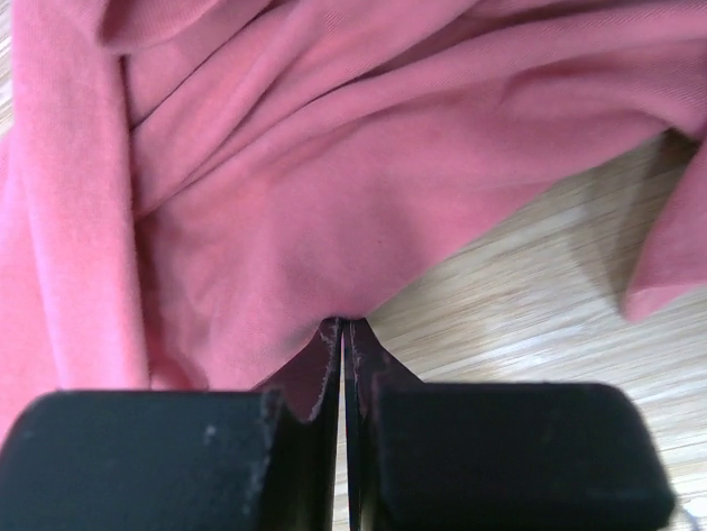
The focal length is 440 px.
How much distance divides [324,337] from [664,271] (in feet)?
0.283

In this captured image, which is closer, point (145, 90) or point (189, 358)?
point (145, 90)

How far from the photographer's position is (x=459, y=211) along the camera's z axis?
128 millimetres

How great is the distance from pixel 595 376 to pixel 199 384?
5.34 inches

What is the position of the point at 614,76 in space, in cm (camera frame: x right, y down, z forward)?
(6.5, -4.7, 10.9)

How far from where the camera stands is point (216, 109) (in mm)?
128

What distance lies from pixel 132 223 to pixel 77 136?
29mm

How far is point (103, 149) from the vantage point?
0.128 metres

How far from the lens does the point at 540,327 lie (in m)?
0.138

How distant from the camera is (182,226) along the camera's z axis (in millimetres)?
150

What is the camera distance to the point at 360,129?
128 mm

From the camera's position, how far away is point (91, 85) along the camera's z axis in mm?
123

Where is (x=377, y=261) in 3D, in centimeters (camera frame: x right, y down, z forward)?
(0.7, -0.1, 13.6)

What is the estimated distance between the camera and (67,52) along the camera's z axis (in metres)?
0.120

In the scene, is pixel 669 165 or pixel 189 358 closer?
pixel 669 165

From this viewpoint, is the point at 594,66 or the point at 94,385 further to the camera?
the point at 94,385

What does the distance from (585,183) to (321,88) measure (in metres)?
0.080

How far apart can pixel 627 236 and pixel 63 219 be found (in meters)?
0.166

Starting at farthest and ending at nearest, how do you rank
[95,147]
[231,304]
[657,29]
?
[231,304] > [95,147] > [657,29]

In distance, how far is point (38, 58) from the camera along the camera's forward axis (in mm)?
120

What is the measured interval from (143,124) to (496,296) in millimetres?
121

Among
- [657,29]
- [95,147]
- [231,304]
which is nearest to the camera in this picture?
[657,29]

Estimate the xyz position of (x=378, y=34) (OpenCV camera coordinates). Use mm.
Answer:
(7, -60, 114)
